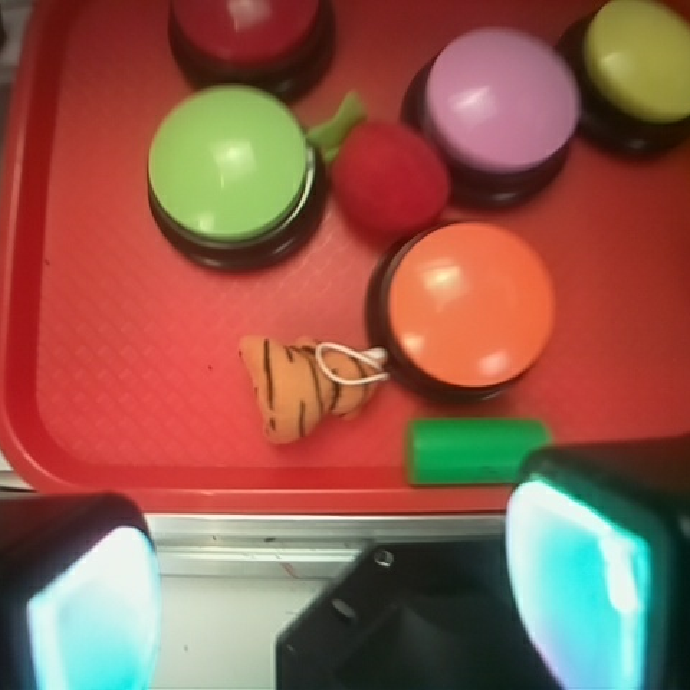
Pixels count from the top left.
How wide should I open the fingers to get around the orange button? -> about 7.2cm
Please report the distance between the lens and the orange button. -> about 20.2cm
